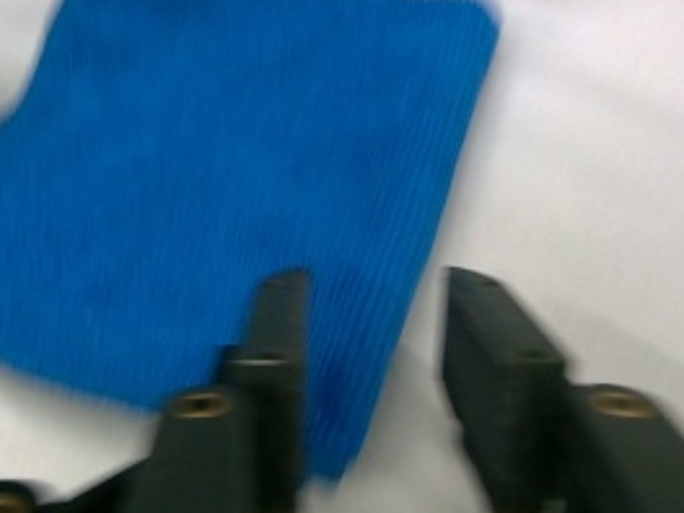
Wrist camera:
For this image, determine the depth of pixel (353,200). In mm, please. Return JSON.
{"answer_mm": 155}

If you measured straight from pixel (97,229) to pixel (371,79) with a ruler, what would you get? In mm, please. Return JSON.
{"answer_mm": 95}

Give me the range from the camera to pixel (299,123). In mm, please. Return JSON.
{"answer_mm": 175}

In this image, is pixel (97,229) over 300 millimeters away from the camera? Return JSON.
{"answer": false}

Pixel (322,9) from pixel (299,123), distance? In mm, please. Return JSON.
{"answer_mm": 49}

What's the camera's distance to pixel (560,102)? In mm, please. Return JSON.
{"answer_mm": 173}

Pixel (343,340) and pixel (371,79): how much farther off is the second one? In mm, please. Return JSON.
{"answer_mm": 55}

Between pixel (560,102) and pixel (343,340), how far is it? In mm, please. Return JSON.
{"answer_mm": 105}

